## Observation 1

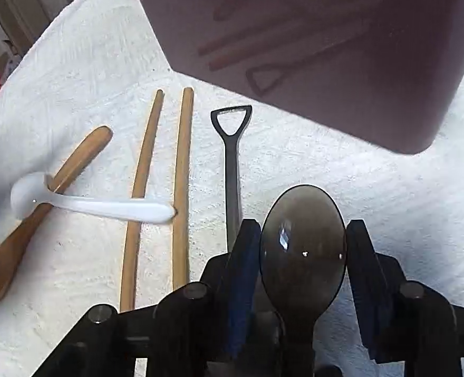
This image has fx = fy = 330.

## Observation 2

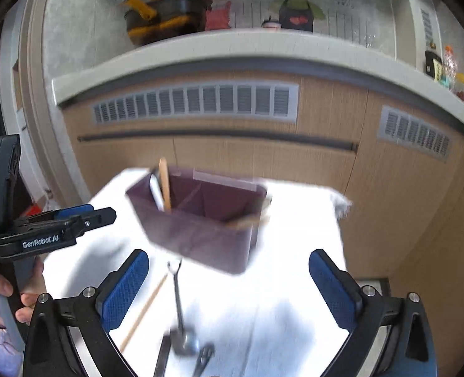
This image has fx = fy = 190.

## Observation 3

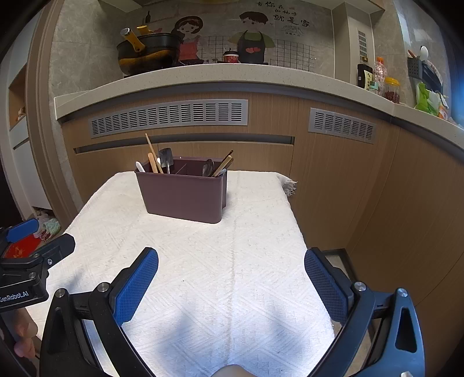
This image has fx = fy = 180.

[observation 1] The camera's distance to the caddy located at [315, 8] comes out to 10.0 cm.
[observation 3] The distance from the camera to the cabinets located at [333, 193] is 58.9 cm.
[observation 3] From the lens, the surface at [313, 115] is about 45.1 cm away.
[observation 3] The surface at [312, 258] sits 9.4 cm from the camera.
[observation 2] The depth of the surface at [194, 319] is 19.0 cm.
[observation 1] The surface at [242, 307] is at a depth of 8.7 cm.
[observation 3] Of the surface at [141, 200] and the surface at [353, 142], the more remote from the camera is the surface at [353, 142].
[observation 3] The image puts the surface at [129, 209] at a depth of 37.6 cm.
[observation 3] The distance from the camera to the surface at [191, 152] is 52.9 cm.
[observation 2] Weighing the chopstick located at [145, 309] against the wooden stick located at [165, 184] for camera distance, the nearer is the chopstick.
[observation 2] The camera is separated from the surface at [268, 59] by 29.2 cm.
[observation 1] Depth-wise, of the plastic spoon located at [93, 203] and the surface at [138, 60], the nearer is the plastic spoon located at [93, 203].
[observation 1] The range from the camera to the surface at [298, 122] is 16.1 cm.
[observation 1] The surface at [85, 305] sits 14.4 cm from the camera.
